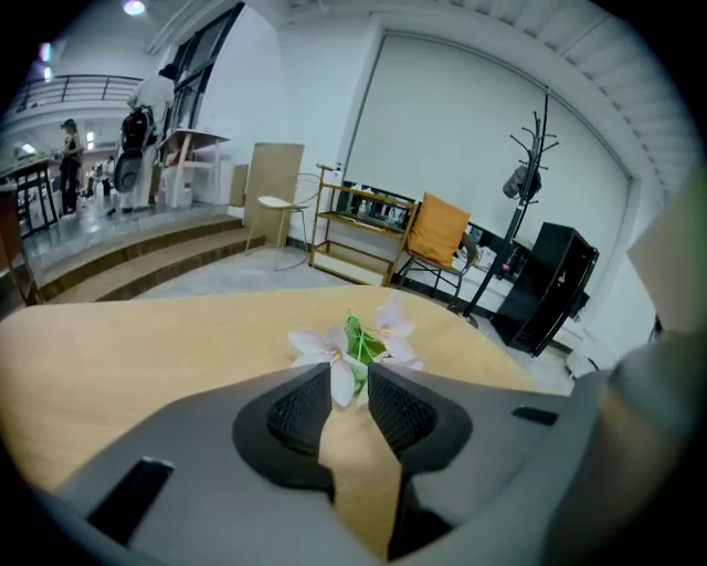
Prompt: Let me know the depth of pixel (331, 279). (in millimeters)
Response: 1290

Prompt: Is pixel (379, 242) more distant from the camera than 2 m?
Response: no

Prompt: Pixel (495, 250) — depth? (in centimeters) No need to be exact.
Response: 134

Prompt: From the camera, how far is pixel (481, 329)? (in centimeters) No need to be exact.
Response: 120

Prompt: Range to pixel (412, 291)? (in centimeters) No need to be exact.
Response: 149

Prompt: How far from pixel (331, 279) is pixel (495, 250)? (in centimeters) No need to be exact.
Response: 160

